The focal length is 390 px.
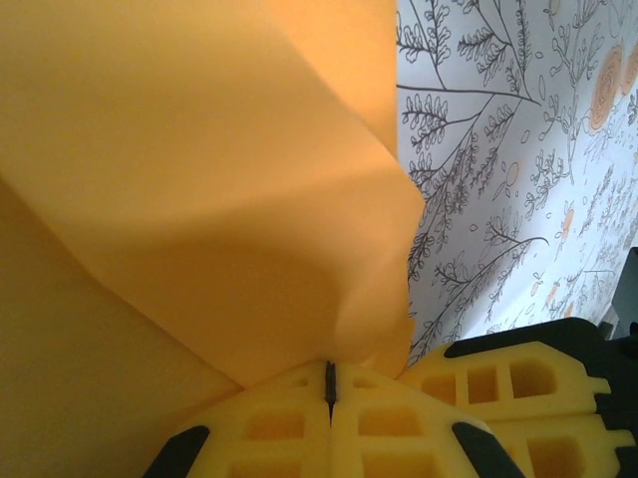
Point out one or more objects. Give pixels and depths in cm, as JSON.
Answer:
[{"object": "folded orange paper sheet", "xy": [199, 179], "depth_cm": 5.8}]

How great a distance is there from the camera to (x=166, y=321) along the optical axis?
6.1cm

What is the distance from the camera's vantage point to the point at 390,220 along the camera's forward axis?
8.7 centimetres

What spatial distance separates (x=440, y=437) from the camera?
0.196ft

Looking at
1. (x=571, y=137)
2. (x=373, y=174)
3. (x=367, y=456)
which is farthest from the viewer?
(x=571, y=137)

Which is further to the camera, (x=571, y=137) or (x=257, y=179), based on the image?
(x=571, y=137)

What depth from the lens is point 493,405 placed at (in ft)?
0.299

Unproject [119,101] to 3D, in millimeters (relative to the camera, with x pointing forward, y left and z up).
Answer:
(48, 25, 17)

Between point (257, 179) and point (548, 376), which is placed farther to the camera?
point (548, 376)

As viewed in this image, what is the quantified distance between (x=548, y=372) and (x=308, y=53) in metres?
0.089

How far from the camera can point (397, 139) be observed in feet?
0.291

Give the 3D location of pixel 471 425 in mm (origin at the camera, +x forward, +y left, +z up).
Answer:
(62, -24, -30)

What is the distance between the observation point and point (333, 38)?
67 mm

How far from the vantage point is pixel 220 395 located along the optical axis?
74 mm

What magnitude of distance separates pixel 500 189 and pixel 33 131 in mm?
133

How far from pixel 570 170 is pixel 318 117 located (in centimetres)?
16.8

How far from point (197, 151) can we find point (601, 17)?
18.0cm

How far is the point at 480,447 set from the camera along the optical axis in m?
0.057
